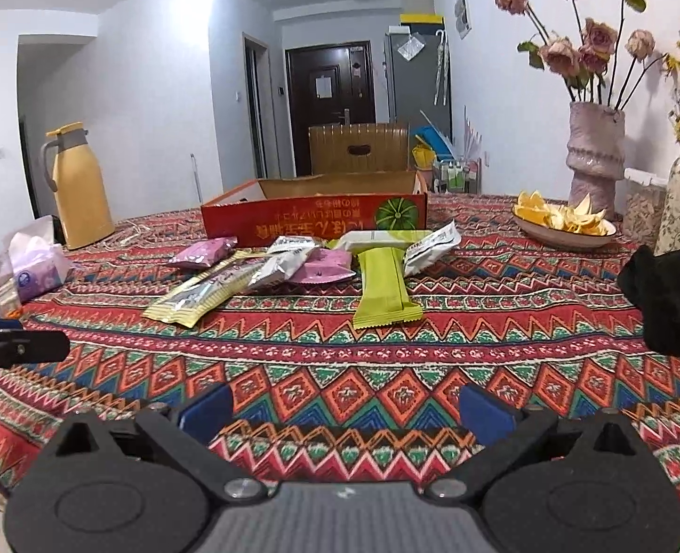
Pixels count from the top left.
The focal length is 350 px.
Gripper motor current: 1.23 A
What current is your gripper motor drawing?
My gripper motor is drawing 1.23 A.
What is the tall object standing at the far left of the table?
A yellow-orange jug with a handle
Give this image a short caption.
Snack packets on a patterned tablecloth
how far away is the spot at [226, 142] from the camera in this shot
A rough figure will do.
~2.9 m
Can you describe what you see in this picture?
Several wrapped snack packets and a red cardboard box lie on a table with a colorful patterned cloth, with a jug, a vase of flowers and a bowl around them and a dark door in the background.
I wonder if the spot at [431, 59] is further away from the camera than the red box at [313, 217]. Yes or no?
yes
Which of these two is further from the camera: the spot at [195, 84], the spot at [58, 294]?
the spot at [195, 84]
